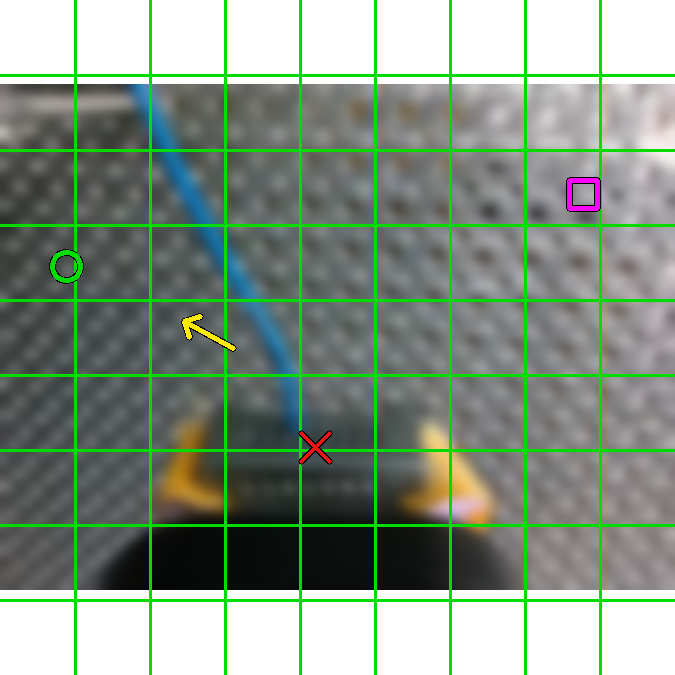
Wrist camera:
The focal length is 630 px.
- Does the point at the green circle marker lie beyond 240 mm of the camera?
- yes
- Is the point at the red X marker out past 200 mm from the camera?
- no
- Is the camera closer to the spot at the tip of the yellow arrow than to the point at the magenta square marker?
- no
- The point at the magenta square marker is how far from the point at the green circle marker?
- 246 mm
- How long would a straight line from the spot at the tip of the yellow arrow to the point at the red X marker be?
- 220 mm
